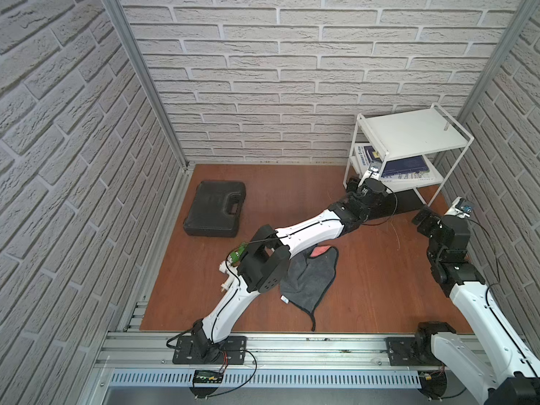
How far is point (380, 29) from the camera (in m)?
0.82
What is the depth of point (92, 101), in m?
0.69
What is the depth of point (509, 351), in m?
0.44
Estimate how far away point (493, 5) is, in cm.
77.2
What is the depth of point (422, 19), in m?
0.80
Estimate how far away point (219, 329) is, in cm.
62.3
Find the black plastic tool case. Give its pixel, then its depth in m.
(202, 209), 1.002 m
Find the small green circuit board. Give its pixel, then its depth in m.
(200, 376), 0.734 m
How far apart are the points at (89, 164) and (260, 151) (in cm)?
65.5
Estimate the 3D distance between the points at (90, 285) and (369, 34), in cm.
109.3
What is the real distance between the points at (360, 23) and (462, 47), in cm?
35.6
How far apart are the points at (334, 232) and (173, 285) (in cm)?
60.0
